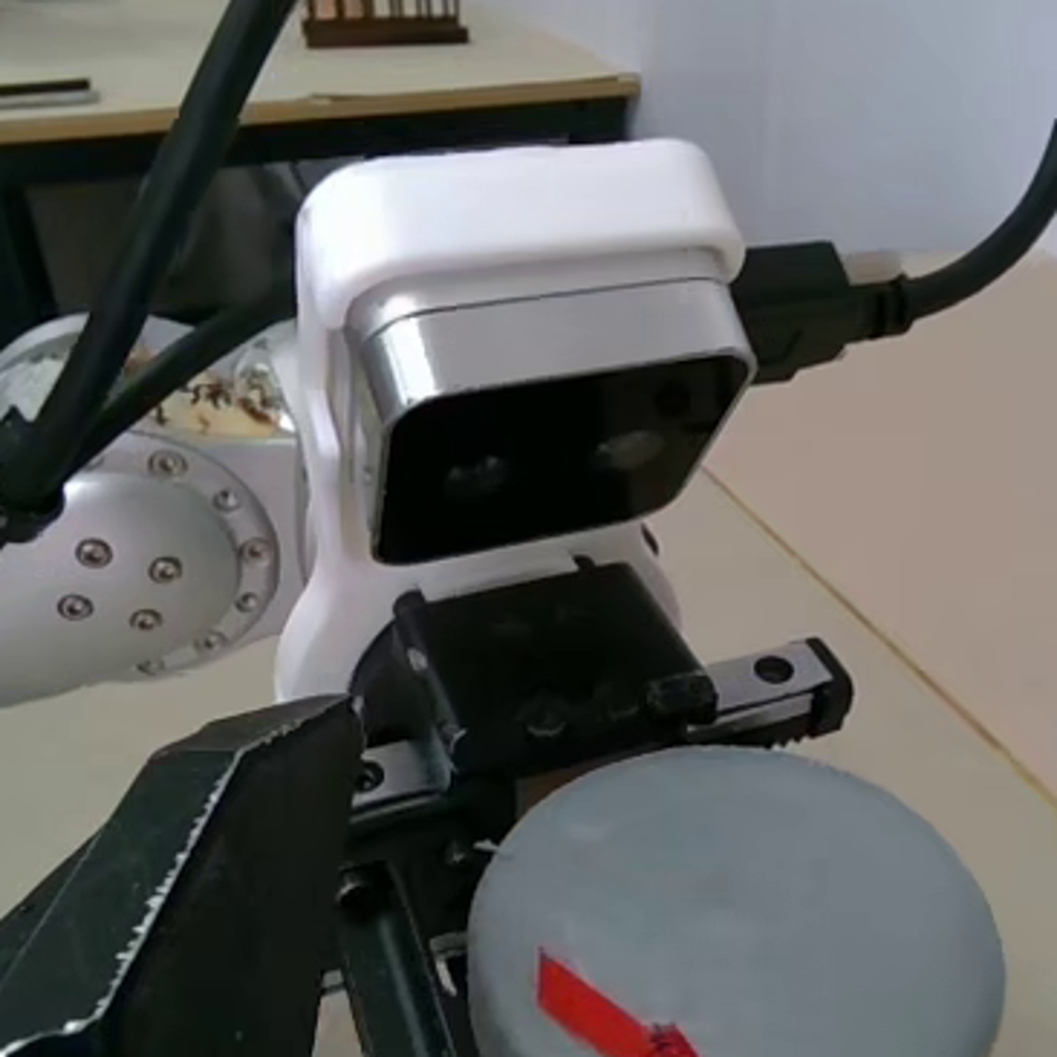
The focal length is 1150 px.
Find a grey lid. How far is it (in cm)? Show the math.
Position in the image: (760, 902)
Endpoints: (472, 967), (1000, 991)
Size in pixels = √((1000 − 472)² + (991 − 967)²) = 529 px
Physical size ≈ 4.5 cm
Depth = focal length × physical size ÷ size in pixels = 1150 × 4.5 ÷ 529 = 9.8 cm
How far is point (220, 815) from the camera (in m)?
0.072
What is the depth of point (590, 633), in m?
0.152
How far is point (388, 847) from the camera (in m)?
0.137
